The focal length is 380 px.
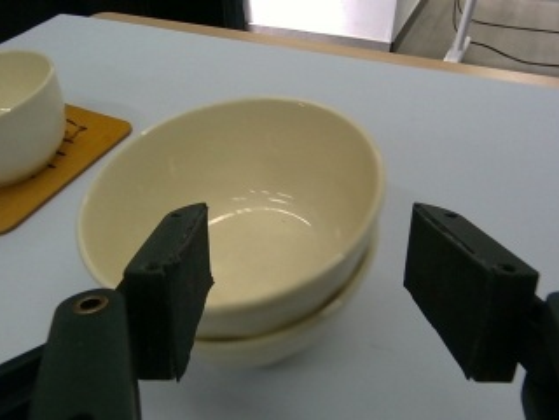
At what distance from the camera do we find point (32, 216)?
0.28 meters

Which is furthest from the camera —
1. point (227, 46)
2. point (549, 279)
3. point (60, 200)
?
point (227, 46)

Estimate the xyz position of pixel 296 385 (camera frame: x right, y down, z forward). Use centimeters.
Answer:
(0.8, 8.7, 18.8)

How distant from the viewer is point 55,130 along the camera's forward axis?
0.29 meters

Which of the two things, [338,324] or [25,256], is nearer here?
[338,324]

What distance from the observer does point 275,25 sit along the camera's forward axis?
193.2cm

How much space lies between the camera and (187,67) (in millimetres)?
424

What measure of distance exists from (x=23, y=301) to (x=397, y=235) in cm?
23.7

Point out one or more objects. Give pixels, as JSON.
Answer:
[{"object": "stacked bowls", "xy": [255, 217]}]

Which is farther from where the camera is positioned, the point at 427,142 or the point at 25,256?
the point at 427,142

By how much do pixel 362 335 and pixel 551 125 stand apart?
0.832 ft

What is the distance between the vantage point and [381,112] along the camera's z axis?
0.34 m

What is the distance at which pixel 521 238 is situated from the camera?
0.786ft

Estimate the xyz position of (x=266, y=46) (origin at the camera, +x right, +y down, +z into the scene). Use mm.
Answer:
(-16, -193, 448)

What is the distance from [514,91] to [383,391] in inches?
12.19

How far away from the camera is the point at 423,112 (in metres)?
0.34

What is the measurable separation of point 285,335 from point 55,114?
0.836ft

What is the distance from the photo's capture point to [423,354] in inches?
7.65
